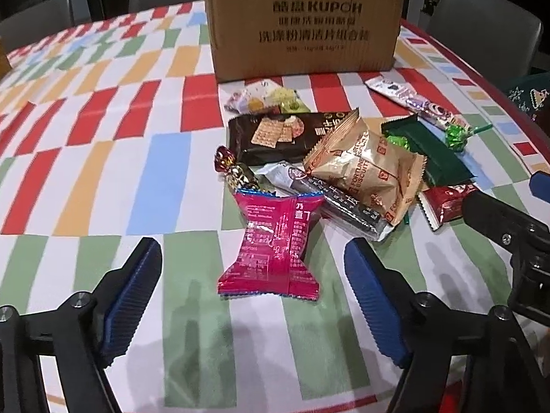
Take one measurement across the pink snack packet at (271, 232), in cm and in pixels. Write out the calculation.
True size ≈ 5.6 cm
Opposite edges: (268, 292), (273, 196)
Size in pixels = √((273 − 268)² + (292 − 196)²) = 96 px
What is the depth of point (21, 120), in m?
0.320
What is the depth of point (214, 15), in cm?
27.2
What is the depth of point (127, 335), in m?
0.071
